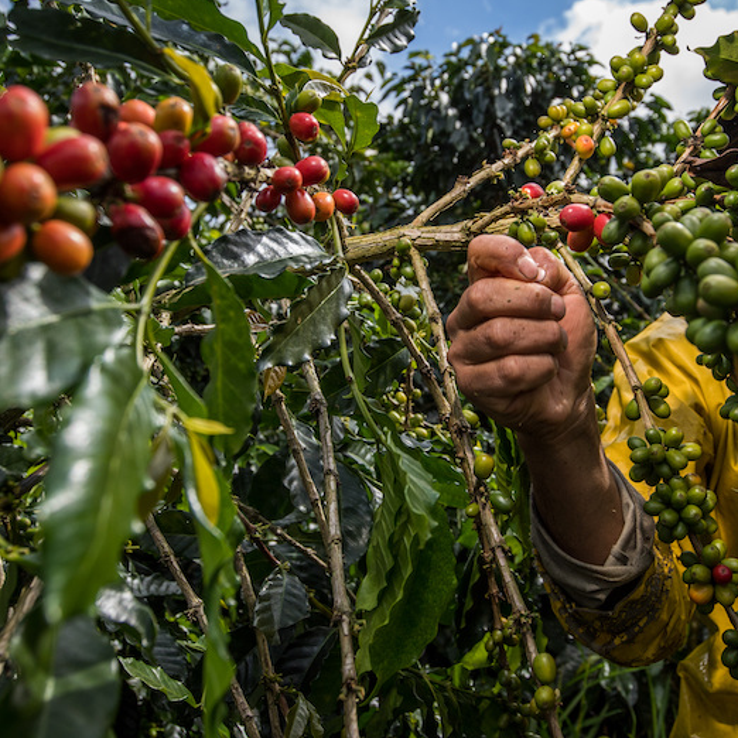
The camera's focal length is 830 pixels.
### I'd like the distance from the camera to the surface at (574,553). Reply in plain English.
Depth: 66.1 centimeters.

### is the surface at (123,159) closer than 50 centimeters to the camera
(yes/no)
Yes

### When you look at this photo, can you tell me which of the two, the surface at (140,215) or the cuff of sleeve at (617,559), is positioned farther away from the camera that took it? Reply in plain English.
My answer is the cuff of sleeve at (617,559).

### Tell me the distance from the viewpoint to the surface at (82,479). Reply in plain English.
That's 23.7 centimeters.

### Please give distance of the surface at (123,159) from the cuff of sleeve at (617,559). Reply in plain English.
Estimated: 50.7 centimeters.

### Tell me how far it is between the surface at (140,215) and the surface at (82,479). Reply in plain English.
That's roughly 9.0 centimeters.

